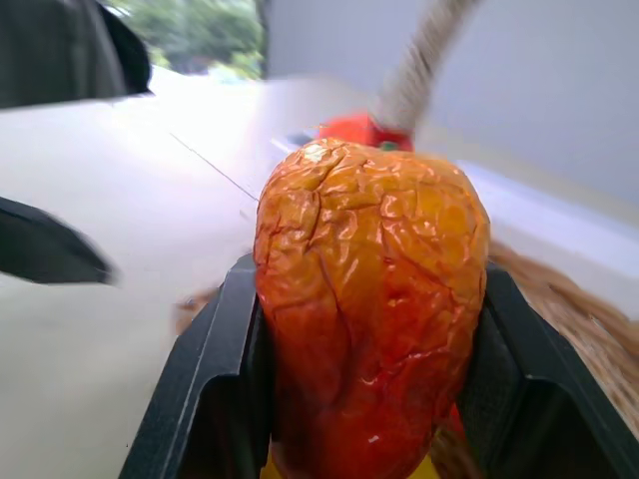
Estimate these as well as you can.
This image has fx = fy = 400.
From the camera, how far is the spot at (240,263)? Around 79 mm.
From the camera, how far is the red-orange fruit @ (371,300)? Around 62 mm.
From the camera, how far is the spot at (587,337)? Around 196 mm.
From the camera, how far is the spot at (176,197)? Around 389 mm.
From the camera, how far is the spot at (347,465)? Around 64 mm.
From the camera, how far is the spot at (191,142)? Around 498 mm.
